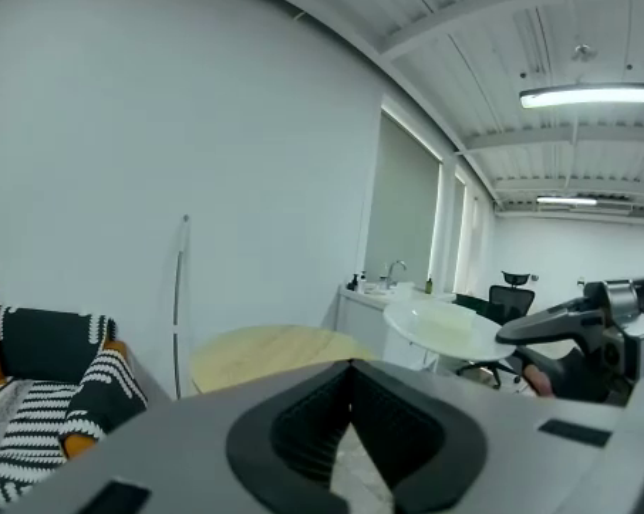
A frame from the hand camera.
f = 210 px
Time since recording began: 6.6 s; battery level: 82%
Q1. Using depth, how far is the spot at [196, 162] from the table seen at [272, 354]?
A1. ~0.91 meters

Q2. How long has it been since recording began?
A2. 6.6 s

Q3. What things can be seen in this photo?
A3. In view are a sofa with a black and white patterned cover, a wooden-topped table, a white table, a sink with a tap, a black office chair, ceiling lights and part of a robot or gripper.

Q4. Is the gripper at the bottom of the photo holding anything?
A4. No, the gripper doesn't appear to be holding anything.

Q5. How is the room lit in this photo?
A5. The room is fairly evenly lit, with bright strip lights on the ceiling.

